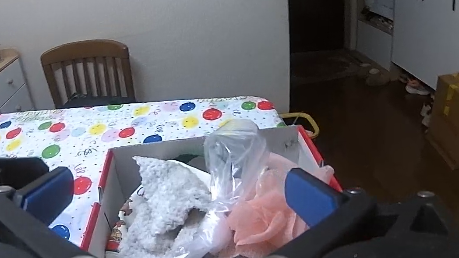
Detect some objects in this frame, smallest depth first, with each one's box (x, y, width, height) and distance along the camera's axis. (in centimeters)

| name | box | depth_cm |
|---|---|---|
| brown wooden chair | [40, 39, 95, 69] | 146.1 |
| white cabinet | [356, 21, 36, 49] | 251.3 |

